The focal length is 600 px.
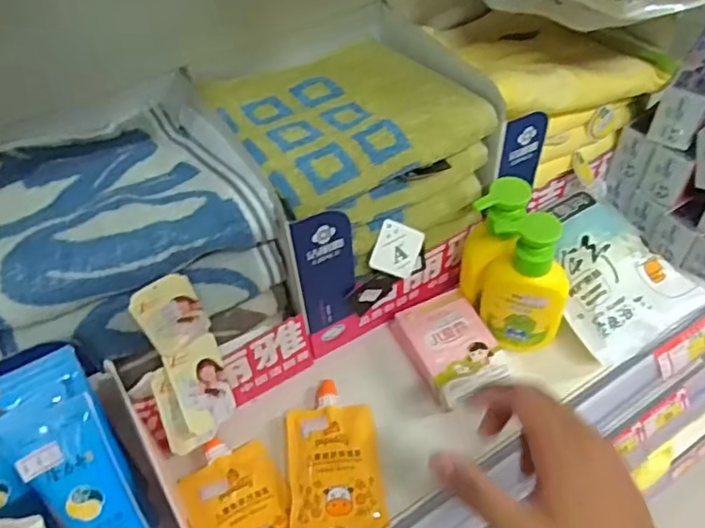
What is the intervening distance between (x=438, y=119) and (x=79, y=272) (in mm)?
269

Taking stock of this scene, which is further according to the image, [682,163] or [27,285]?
[682,163]

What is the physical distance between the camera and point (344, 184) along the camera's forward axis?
422mm

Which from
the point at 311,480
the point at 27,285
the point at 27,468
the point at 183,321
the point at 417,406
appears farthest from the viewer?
the point at 417,406

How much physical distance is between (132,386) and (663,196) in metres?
0.504

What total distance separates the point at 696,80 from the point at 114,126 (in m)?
0.503

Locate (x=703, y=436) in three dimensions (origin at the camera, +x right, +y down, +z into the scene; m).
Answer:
(0.843, 0.413, 1.403)

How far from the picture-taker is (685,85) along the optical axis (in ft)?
1.697

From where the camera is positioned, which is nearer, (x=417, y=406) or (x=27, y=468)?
(x=27, y=468)

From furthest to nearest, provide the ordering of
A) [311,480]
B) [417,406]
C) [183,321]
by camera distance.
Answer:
[417,406]
[311,480]
[183,321]

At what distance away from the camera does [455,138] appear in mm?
453

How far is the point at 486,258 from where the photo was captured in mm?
506

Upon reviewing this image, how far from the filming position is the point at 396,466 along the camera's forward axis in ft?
1.581

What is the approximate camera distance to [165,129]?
0.505 metres

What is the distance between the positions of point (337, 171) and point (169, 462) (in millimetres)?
266

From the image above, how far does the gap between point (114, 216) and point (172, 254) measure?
0.045 meters

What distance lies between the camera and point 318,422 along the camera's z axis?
1.625 feet

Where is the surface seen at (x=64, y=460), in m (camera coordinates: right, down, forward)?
(-0.158, 0.108, 0.333)

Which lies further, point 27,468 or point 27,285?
point 27,285

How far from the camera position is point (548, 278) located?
47.4cm

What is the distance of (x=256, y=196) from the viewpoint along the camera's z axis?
40.0 cm

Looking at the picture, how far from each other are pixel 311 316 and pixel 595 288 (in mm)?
248

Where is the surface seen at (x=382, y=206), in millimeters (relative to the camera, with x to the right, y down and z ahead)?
(24, -44, 461)
